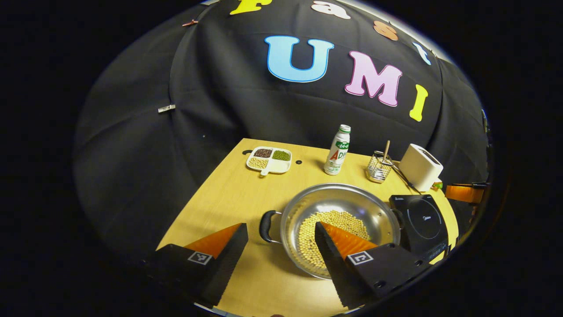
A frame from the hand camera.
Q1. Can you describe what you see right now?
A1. I see my gripper's two fingers over a light wooden table holding a wide metal pan of small pale yellow pieces, a divided white dish, a bottle, a wire holder, a white container and a black cooktop, with colorful letters on a dark cloth behind.

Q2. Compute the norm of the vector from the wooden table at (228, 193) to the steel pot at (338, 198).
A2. 12.2 inches

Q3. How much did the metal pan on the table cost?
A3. I can't tell what the pan cost from this picture.

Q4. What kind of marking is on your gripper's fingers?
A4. Each finger has a small square black-and-white marker on it.

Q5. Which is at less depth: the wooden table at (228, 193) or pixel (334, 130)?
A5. the wooden table at (228, 193)

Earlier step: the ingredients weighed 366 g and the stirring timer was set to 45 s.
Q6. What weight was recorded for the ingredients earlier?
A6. The ingredients were recorded at 366 g.

